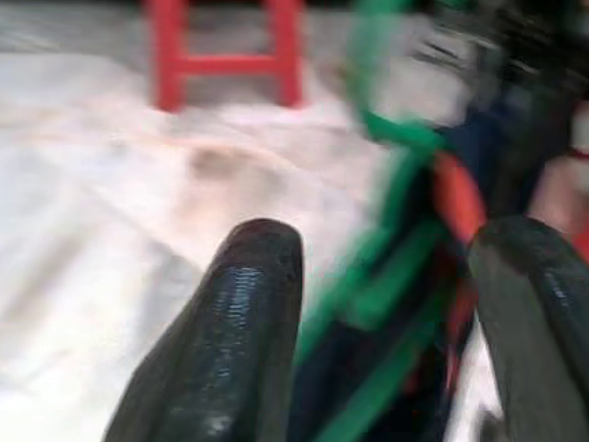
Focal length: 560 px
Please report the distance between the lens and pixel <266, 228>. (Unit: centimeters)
About 10.2 centimeters.
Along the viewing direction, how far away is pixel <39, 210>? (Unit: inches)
41.5 inches or so.
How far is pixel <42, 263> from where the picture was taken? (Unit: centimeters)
99.1 centimeters or so.
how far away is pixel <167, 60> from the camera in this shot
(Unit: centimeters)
That's 114.7 centimeters.
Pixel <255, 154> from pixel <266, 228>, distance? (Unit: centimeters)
Roughly 108.8 centimeters.
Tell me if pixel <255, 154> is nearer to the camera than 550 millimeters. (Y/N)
N
